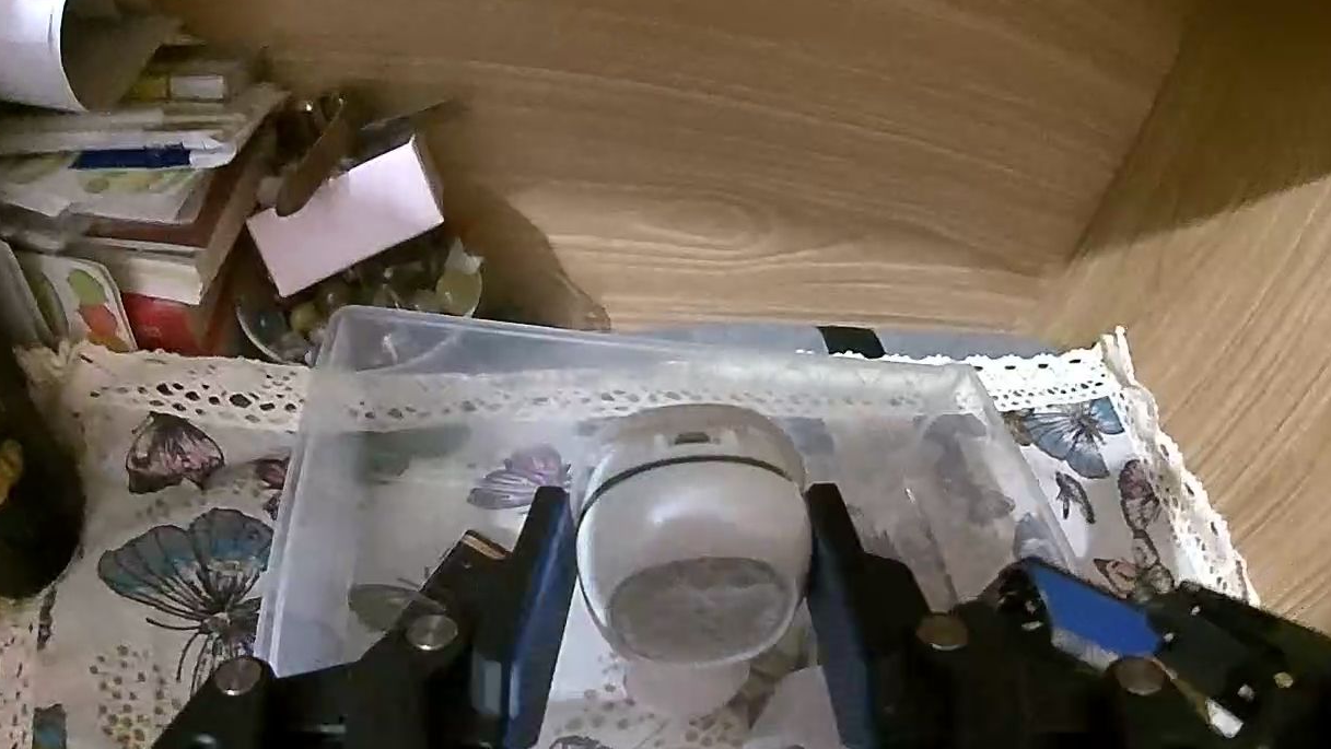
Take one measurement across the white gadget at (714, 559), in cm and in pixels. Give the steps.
Actual span ≈ 3.6 cm
Edges: (579, 565), (807, 556)
Span in pixels = √((807 - 579)² + (565 - 556)²) = 228 px
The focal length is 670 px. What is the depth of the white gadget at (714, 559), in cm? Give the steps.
Distance = focal length × actual span / span in pixels = 670 × 3.6 / 228 = 10.6 cm
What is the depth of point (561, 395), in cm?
28.6
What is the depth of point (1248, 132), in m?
0.294
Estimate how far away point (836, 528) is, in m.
0.103
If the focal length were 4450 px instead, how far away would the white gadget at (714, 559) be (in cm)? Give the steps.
Distance = focal length × actual span / span in pixels = 4450 × 3.6 / 228 = 70.3 cm
